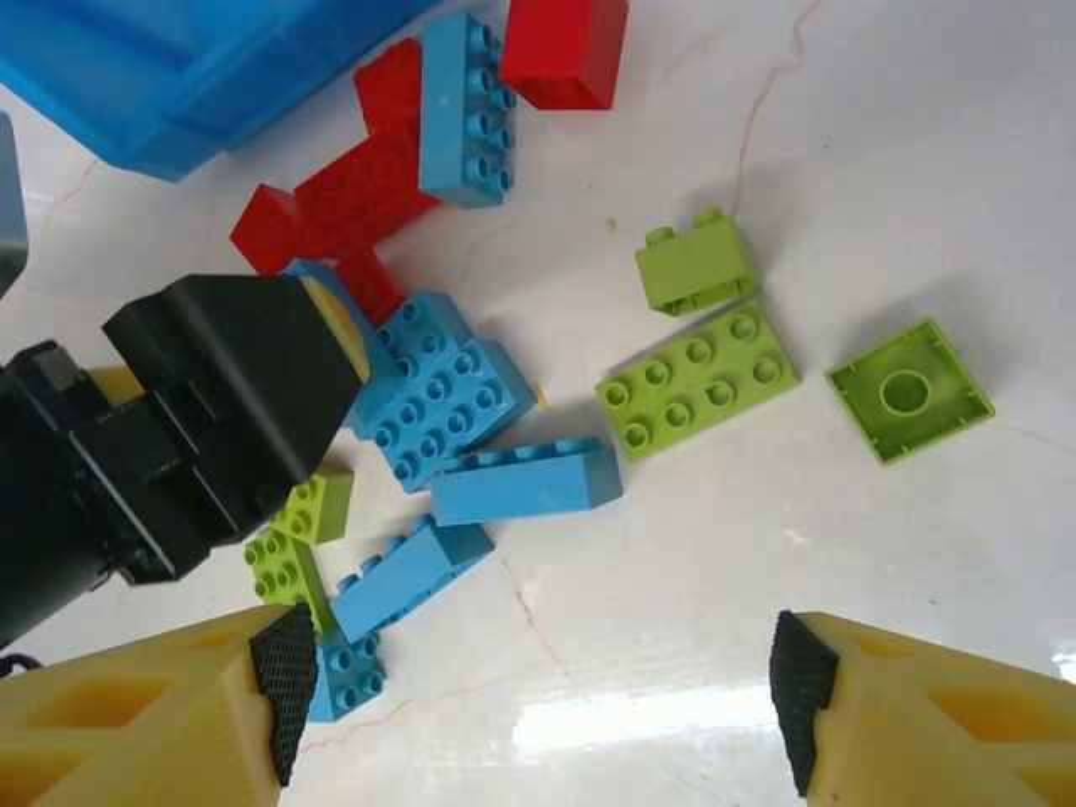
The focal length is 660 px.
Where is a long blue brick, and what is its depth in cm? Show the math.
Position in the image: (464, 143)
Endpoints: (422, 109), (508, 111)
Span in pixels = √((508 − 422)² + (111 − 109)²) = 86 px
Real span ≈ 3.4 cm
Depth = focal length × real span / span in pixels = 660 × 3.4 / 86 = 26.1 cm
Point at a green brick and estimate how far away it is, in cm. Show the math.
Position in the image: (910, 394)
Endpoints: (883, 343), (935, 441)
Span in pixels = √((935 − 883)² + (441 − 343)²) = 111 px
Real span ≈ 3.1 cm
Depth = focal length × real span / span in pixels = 660 × 3.1 / 111 = 18.4 cm
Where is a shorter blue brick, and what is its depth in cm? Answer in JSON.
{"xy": [421, 564], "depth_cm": 25.0}
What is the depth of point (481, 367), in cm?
25.0
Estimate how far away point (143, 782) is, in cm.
5.6
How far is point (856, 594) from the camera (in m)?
0.21
